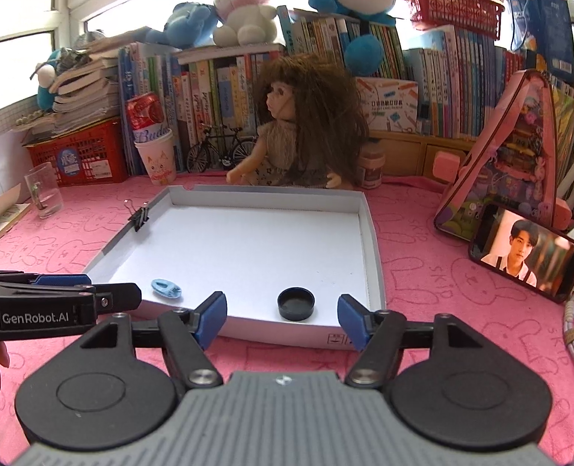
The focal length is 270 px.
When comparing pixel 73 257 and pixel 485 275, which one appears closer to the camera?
pixel 485 275

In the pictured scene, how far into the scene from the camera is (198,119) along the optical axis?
518 millimetres

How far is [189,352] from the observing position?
0.218 ft

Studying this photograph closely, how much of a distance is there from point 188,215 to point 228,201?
2.52 inches

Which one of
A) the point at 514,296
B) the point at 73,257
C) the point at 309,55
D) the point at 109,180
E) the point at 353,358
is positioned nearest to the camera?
the point at 353,358

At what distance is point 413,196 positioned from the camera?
1.441ft

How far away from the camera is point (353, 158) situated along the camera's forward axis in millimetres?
403

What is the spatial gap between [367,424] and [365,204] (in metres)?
0.33

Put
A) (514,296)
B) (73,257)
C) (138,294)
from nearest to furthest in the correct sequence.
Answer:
(138,294)
(514,296)
(73,257)

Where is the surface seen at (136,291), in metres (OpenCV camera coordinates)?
(-0.107, 0.042, 0.173)

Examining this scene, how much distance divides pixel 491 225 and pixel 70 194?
81.2 centimetres

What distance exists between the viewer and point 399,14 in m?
0.43

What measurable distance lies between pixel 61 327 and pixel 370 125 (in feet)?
1.66

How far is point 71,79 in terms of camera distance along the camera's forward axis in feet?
1.33

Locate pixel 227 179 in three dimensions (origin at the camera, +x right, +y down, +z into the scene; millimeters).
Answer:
(-89, -81, 404)

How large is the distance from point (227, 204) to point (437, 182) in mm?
375

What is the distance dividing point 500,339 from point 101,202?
66.3cm

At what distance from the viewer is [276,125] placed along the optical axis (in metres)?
0.42

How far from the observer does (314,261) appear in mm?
308

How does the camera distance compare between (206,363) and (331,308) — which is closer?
(206,363)

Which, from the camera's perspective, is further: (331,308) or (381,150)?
(381,150)

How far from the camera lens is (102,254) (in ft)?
0.88

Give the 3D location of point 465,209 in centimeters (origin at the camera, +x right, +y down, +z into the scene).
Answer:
(23.7, -3.0, 31.1)
